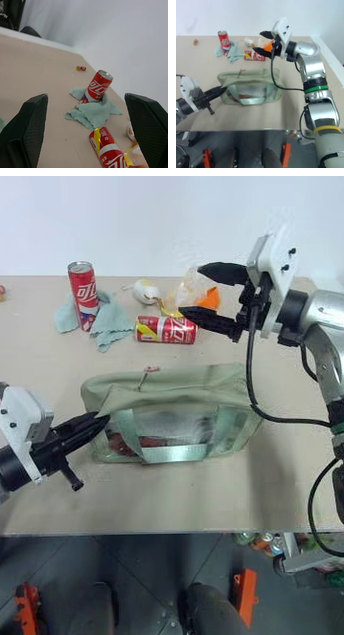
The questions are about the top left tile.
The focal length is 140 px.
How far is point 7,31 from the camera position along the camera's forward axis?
27.18 inches

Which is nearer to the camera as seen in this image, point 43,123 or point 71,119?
point 43,123

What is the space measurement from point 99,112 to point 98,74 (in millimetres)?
113

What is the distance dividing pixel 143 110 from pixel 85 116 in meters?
0.352

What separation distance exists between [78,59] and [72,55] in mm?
48

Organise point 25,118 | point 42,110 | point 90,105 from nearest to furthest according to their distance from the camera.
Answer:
point 25,118
point 42,110
point 90,105

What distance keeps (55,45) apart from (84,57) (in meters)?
0.206

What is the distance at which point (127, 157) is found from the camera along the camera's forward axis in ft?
0.952

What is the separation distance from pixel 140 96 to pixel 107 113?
36.2 centimetres

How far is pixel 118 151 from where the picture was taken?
32.0cm

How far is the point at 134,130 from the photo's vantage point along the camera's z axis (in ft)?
0.304

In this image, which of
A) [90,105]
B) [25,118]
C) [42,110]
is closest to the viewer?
[25,118]

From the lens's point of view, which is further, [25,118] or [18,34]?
[18,34]

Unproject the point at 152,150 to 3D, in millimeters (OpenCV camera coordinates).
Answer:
(35, 34, 73)

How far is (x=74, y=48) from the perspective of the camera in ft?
3.275

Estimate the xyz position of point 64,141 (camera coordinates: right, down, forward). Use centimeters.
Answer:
(-4.9, 14.1, 33.6)

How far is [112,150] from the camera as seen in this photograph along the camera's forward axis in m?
0.318

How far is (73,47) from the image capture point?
1.013m

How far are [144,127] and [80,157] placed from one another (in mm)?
285

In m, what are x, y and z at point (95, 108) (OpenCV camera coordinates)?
(0.035, 0.076, 0.428)

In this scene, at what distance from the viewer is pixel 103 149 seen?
1.056 ft

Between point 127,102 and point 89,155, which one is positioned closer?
point 127,102

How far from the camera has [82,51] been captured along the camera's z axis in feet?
3.075
